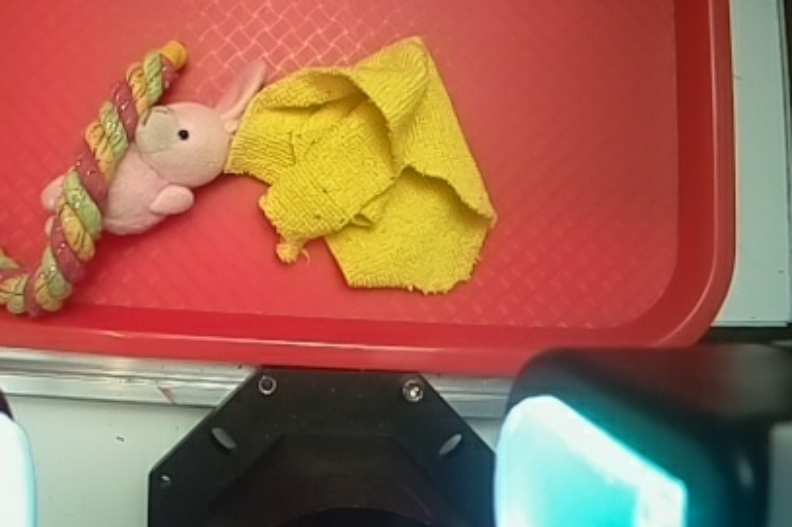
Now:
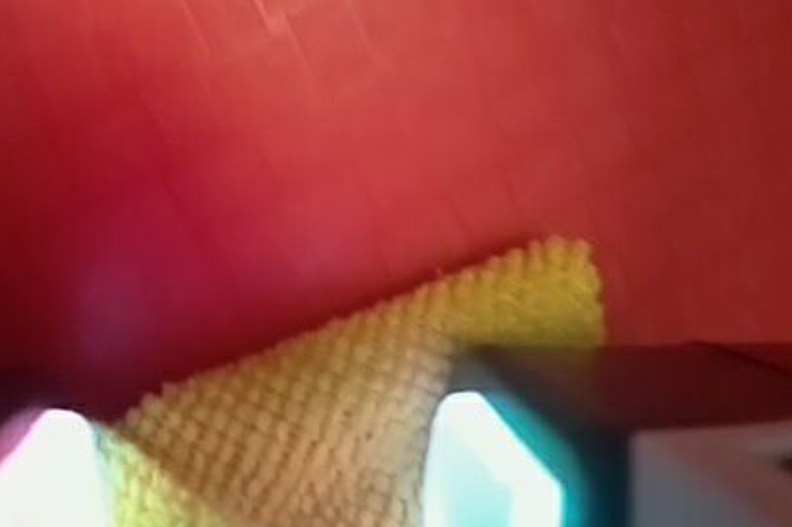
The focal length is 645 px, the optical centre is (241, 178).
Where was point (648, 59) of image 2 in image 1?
[450, 4]
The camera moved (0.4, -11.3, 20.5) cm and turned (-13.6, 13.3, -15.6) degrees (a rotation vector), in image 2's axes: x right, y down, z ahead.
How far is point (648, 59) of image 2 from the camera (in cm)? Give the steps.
Match in image 1: (450, 4)
Lens distortion: too large to triangulate
Estimated depth ≈ 8.0 cm
